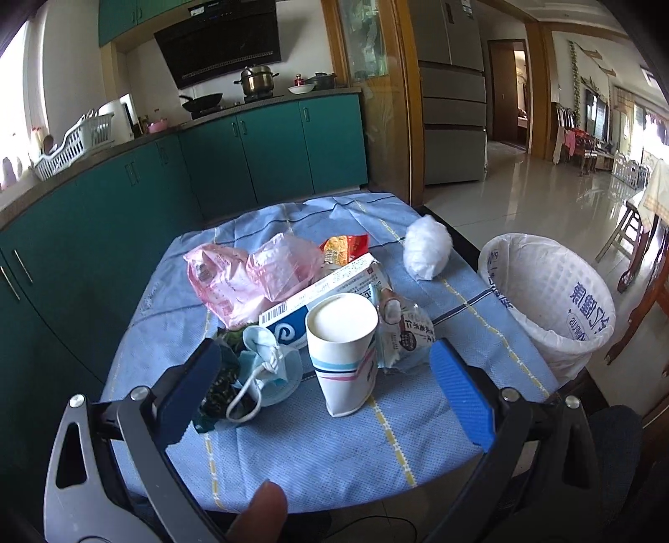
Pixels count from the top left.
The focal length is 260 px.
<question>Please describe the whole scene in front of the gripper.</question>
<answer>A table with a blue cover holds a pile of items, including a paper cup, a long box, a crumpled pink plastic bag, a face mask and some wrappers. A lined white bin stands on the floor to the right. Behind the table are green kitchen cabinets with cookware on the counter, and a tiled hallway leads to other rooms.</answer>
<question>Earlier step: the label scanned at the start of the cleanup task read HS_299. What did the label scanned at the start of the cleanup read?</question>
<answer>The label read HS_299.</answer>
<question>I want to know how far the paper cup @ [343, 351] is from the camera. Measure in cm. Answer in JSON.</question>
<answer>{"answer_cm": 16.6}</answer>
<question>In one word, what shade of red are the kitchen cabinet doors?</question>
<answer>Green</answer>
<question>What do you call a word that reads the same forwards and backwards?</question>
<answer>A palindrome</answer>
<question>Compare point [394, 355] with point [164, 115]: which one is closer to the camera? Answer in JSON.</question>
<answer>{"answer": "point [394, 355]"}</answer>
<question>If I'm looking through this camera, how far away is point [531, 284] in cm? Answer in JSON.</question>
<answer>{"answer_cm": 41.3}</answer>
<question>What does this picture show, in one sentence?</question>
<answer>A two-jawed gripper faces a blue-covered table of household litter and packaging in a home with a green-cabinet kitchen.</answer>
